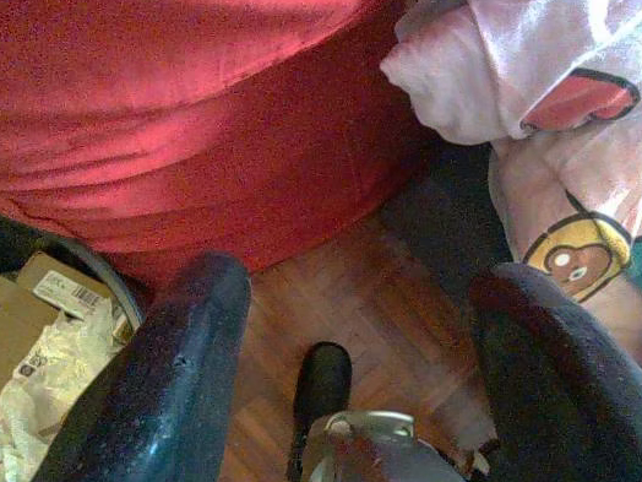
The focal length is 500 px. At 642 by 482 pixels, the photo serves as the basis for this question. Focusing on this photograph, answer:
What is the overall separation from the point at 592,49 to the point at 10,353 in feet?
1.86

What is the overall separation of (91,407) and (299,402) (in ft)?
1.94

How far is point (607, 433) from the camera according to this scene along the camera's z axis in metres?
0.06

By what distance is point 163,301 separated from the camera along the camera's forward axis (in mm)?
77

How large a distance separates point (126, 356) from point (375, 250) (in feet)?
2.08

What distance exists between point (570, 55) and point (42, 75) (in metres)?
0.23

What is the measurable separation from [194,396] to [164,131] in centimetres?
23.8

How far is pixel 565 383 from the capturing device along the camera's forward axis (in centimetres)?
6.7

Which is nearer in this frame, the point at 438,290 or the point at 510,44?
the point at 510,44

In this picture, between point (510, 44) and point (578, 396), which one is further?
point (510, 44)

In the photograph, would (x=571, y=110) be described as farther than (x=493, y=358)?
Yes

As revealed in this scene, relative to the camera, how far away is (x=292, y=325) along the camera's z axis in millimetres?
669

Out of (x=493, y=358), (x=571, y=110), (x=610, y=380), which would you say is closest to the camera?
(x=610, y=380)

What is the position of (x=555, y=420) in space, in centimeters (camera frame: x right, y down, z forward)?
(3.3, 2.5, 6.9)

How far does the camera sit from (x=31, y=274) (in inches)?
19.92

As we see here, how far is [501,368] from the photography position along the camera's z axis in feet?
0.29

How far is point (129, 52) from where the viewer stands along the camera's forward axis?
0.19 m

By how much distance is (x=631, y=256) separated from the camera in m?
0.31

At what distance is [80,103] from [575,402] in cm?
21.0

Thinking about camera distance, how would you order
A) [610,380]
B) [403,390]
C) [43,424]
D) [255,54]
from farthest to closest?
[403,390], [43,424], [255,54], [610,380]

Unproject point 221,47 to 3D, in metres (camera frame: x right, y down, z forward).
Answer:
(-0.042, -0.082, 0.213)

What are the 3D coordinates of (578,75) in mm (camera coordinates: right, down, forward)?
(131, -84, 253)

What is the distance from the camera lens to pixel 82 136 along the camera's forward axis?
237 millimetres
